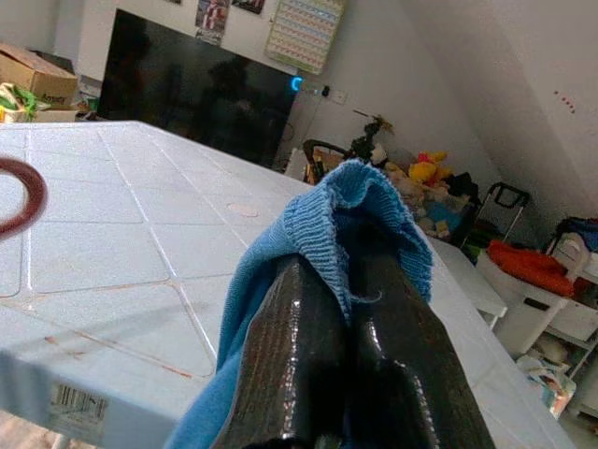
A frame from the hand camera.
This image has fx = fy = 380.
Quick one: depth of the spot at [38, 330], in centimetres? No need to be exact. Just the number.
22
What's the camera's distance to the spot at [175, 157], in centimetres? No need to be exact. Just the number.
70
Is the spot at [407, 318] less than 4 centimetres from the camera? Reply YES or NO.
NO
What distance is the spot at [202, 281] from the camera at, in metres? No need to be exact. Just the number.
0.34
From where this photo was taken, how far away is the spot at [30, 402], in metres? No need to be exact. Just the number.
0.21
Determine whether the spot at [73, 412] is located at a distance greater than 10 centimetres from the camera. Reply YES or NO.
YES
